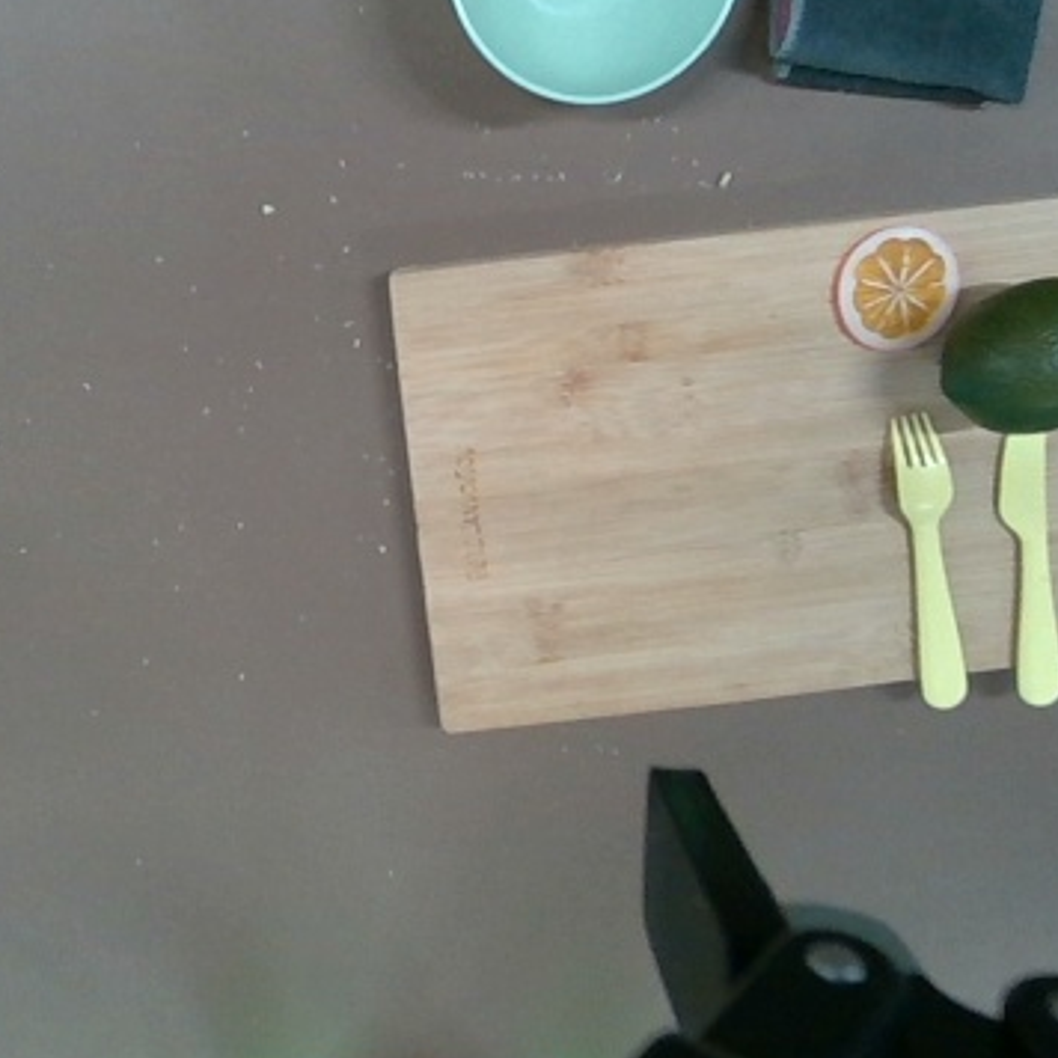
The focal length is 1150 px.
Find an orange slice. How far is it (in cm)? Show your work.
Pixel: (899, 280)
Endpoints: (836, 288), (958, 288)
Size in the image = 958 − 836 = 122 px
Real size ≈ 5.7 cm
Distance from the camera = focal length × real size ÷ size in the image = 1150 × 5.7 ÷ 122 = 53.7 cm
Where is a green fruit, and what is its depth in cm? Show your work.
Pixel: (1050, 349)
Endpoints: (1044, 277), (1044, 429)
Size in the image = 429 − 277 = 152 px
Real size ≈ 6.5 cm
Distance from the camera = focal length × real size ÷ size in the image = 1150 × 6.5 ÷ 152 = 49.2 cm
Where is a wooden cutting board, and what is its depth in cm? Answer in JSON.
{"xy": [646, 423], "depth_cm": 54.5}
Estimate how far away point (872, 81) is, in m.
0.520
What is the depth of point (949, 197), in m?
0.534
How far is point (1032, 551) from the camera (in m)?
0.560
